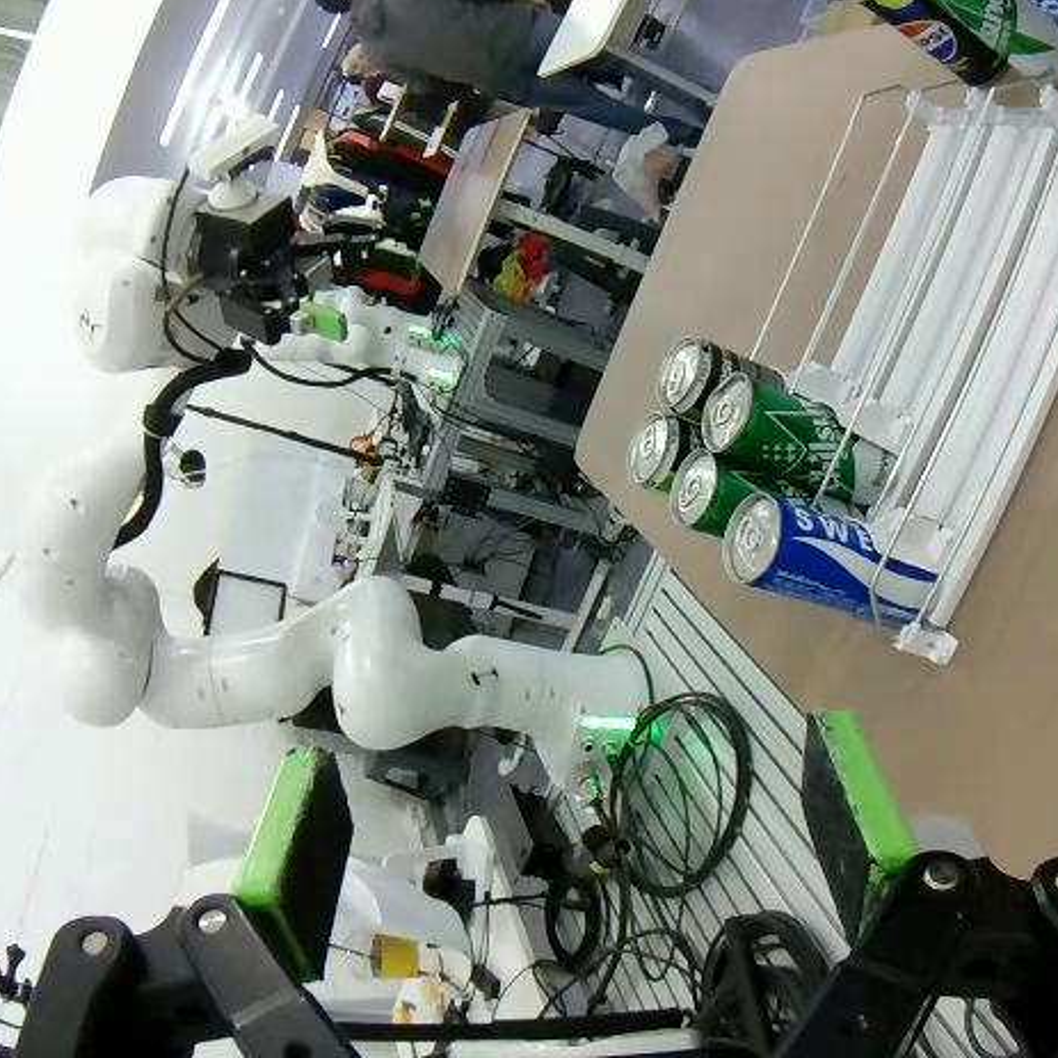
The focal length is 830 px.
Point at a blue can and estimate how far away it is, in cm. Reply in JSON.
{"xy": [787, 549], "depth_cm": 43.3}
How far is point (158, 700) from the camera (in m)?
0.84
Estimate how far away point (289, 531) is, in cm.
295.3
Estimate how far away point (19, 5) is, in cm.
301.4
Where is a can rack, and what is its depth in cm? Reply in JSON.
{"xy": [944, 373], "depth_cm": 52.8}
